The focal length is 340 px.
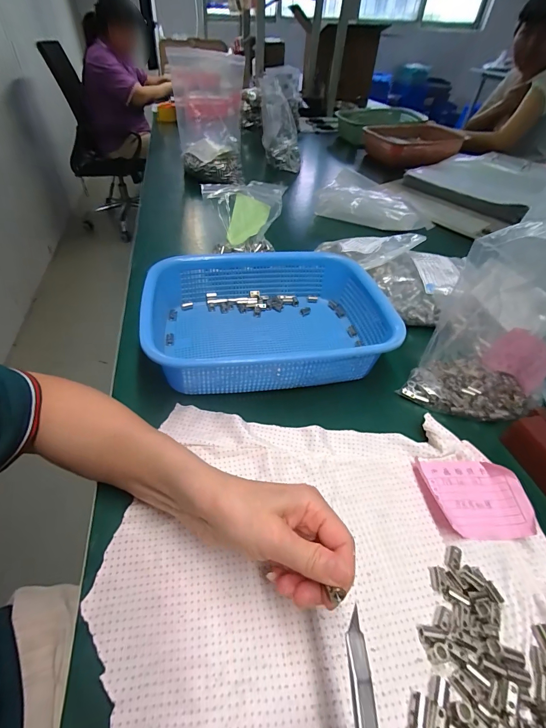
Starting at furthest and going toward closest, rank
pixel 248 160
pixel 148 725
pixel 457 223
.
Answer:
1. pixel 248 160
2. pixel 457 223
3. pixel 148 725

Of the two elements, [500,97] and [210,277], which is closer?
[210,277]

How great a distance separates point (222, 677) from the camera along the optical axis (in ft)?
0.760

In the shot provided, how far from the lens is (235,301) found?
0.491 metres

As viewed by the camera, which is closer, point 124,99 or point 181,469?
point 181,469

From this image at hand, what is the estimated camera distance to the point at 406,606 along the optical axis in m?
0.271

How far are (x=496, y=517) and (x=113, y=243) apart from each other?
2580mm

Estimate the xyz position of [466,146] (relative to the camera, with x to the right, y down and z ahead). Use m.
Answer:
(0.603, -0.685, 1.064)

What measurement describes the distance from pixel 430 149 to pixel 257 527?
118.1 centimetres

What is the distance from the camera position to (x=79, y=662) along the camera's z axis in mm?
227

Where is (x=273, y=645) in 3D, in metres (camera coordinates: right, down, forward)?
(-0.001, 0.188, 0.245)

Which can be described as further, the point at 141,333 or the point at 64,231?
the point at 64,231

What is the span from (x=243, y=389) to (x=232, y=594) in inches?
7.16

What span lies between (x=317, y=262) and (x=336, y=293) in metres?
0.056

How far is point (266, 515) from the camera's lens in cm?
22.8

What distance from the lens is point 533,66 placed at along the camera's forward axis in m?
1.141

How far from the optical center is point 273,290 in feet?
1.665

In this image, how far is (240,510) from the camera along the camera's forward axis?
227mm

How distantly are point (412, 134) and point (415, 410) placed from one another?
1.158 metres

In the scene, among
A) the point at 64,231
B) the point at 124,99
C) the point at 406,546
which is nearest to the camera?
the point at 406,546

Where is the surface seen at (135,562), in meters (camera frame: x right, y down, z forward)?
(-0.106, 0.150, 0.267)

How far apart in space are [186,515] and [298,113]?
4.872 ft

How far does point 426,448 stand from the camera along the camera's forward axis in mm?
356
